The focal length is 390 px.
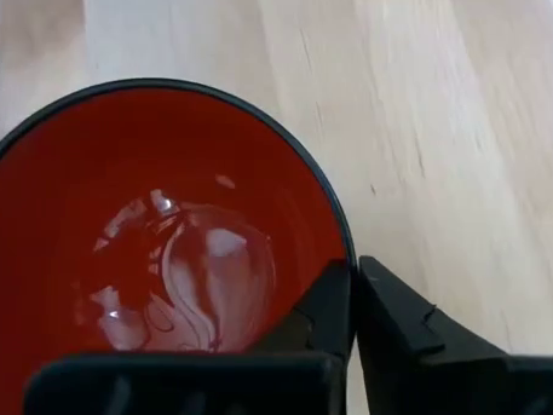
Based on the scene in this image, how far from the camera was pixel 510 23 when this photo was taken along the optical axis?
17.3 cm

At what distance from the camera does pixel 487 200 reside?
0.16 metres

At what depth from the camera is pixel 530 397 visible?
0.108 ft

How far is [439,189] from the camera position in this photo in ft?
0.54

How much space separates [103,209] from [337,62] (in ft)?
0.39

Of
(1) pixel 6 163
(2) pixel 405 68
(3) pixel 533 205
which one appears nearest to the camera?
(1) pixel 6 163

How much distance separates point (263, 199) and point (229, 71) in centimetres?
8.7

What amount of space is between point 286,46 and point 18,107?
133 mm

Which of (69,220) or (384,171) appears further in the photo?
(384,171)

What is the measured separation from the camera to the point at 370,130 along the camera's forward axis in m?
0.17

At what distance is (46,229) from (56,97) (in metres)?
0.10

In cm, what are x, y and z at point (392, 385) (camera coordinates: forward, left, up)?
(6.6, -2.0, -3.1)

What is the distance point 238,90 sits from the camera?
186 mm

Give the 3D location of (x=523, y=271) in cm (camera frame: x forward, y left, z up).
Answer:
(15.1, -10.2, -2.7)

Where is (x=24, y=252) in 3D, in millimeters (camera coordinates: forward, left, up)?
(126, 76, -14)

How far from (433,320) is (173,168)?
95 mm

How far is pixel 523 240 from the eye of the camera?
0.504ft

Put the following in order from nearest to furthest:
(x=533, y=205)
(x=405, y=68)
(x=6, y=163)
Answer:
(x=6, y=163)
(x=533, y=205)
(x=405, y=68)

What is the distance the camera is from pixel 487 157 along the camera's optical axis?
0.16 meters

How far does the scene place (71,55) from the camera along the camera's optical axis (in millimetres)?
203

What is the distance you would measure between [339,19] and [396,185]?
86 mm

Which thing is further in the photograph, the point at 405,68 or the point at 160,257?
the point at 405,68

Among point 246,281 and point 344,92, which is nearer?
point 246,281
